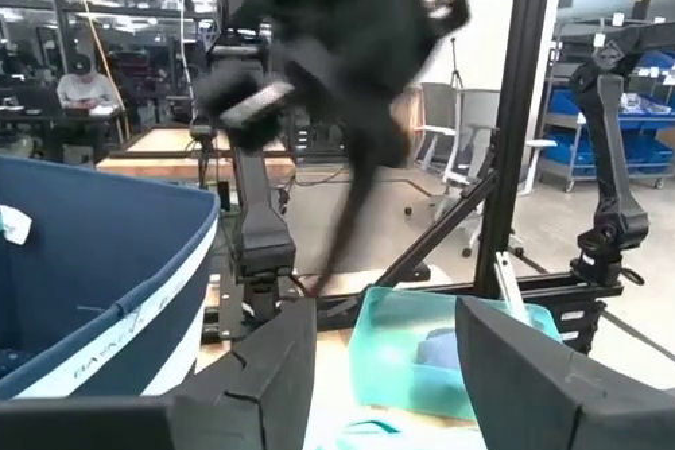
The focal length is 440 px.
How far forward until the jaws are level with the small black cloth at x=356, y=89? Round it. 0.19 metres.
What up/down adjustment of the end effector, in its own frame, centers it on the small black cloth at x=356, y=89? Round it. 0.05 metres up.
